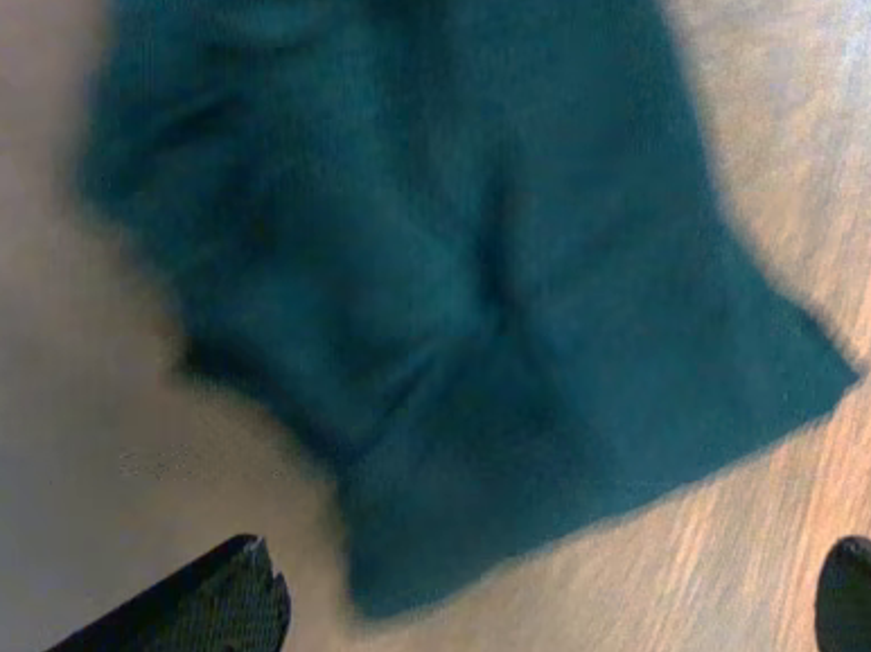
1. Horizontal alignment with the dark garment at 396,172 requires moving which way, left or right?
Looks like left.
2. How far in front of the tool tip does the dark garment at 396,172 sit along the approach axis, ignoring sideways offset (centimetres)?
12.4cm or so.
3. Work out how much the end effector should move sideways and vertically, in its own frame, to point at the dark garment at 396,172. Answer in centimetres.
Move 4.1cm left and 2.2cm up.
